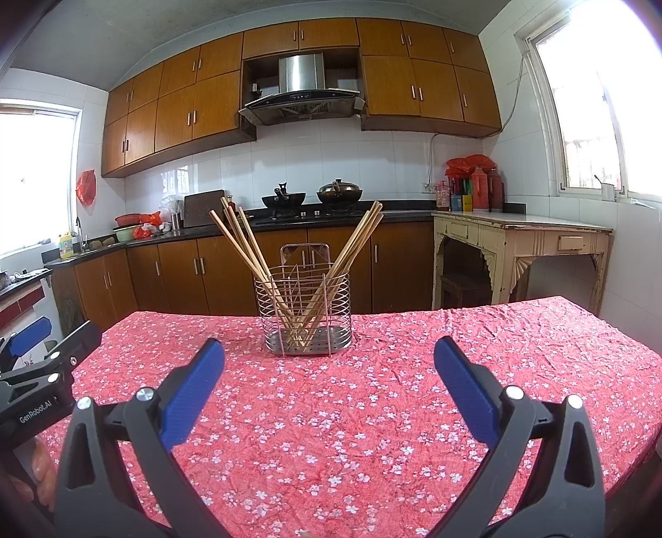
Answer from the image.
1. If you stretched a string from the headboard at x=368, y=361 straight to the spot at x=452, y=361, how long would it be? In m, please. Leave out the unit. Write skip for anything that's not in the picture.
skip
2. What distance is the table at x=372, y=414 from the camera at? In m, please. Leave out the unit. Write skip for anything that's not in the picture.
0.26
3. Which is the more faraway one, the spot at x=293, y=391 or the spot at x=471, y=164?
spot at x=471, y=164
